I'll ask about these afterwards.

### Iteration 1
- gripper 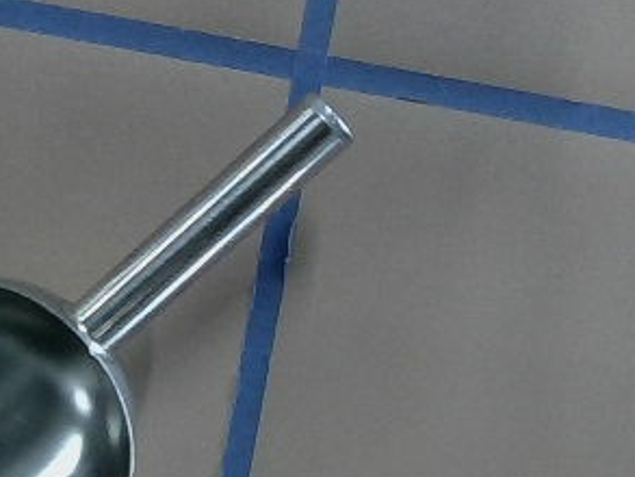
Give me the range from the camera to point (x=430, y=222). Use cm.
Roughly 33.8cm.

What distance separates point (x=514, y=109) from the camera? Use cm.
Roughly 34.2cm.

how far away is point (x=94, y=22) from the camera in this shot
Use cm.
Roughly 32.6cm.


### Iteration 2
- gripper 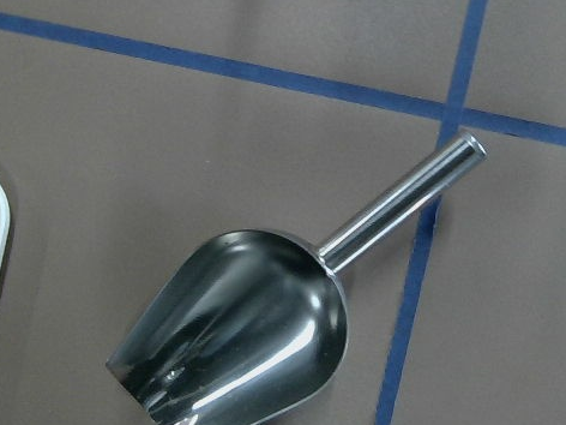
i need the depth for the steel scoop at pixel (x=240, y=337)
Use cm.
Roughly 29.8cm.


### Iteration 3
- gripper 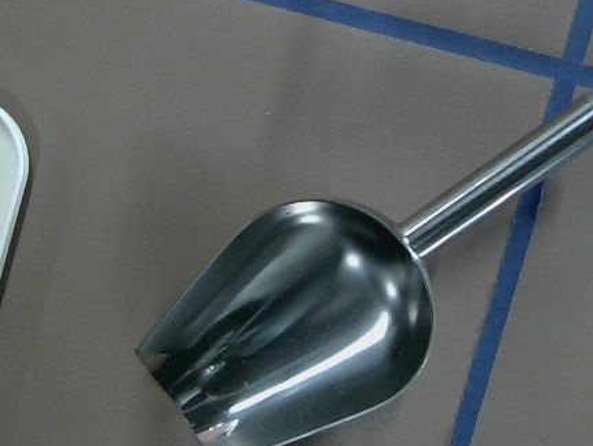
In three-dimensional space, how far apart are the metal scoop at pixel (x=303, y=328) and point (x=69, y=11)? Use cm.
Roughly 19.5cm.

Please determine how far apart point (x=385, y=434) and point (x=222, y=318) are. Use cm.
Roughly 10.0cm.

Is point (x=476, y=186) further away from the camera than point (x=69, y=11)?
No.

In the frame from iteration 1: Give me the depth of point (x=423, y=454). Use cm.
Roughly 33.7cm.


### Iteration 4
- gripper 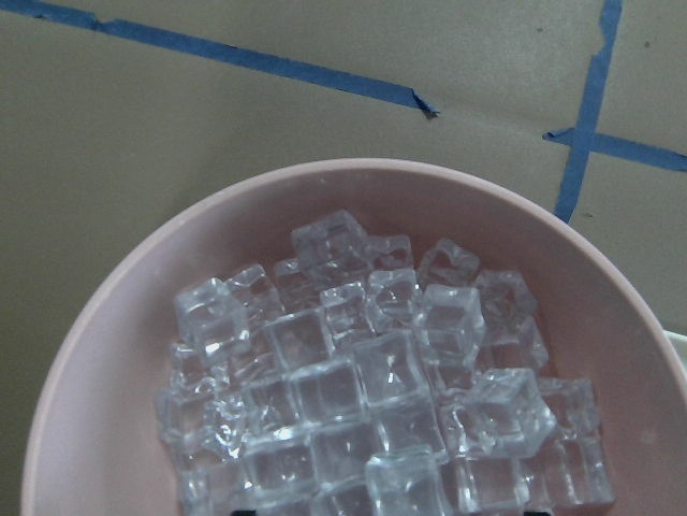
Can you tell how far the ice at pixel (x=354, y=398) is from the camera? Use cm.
Roughly 18.1cm.

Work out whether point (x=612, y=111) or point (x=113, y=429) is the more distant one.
Point (x=612, y=111).

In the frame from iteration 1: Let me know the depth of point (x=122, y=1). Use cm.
Roughly 32.7cm.

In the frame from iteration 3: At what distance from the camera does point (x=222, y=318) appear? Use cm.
Roughly 29.3cm.

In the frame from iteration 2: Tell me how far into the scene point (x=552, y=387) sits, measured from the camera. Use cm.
Roughly 30.8cm.

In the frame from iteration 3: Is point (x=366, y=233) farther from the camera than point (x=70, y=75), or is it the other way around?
Point (x=70, y=75).

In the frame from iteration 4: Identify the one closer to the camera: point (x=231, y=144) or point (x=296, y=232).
Point (x=296, y=232).

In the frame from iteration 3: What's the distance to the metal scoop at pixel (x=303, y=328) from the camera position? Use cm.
Roughly 28.7cm.

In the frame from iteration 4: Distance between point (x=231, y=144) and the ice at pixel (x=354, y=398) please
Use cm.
Roughly 15.2cm.

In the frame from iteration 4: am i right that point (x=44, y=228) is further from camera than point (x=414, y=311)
Yes.

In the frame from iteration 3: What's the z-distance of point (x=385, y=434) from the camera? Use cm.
Roughly 31.4cm.

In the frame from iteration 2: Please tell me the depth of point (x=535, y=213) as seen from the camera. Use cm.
Roughly 30.9cm.

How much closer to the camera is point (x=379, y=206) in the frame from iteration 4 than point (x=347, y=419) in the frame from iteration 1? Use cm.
15.6cm.

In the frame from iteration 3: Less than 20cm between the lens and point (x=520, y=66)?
No.

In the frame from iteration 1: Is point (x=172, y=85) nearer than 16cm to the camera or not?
No.

